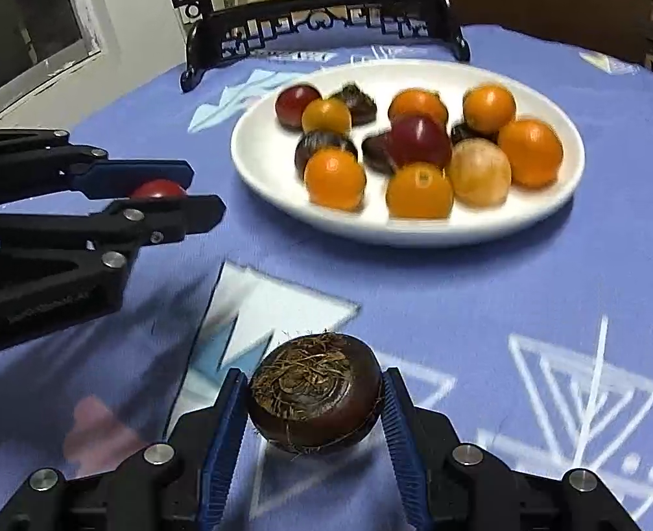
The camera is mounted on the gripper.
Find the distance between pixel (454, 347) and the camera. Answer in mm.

about 177 mm

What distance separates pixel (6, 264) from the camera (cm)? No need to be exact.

about 9 cm

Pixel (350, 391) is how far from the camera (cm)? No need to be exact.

about 10 cm

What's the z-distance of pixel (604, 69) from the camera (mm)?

about 416 mm

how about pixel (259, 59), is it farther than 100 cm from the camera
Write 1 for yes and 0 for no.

0

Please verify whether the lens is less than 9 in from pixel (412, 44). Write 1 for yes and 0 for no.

0

